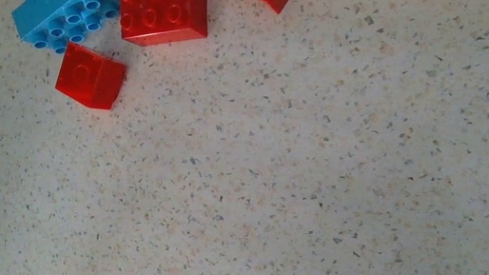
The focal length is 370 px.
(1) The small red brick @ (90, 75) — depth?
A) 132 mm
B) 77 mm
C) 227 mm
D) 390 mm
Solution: C)
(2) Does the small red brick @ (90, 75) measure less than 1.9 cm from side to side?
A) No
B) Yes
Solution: A)
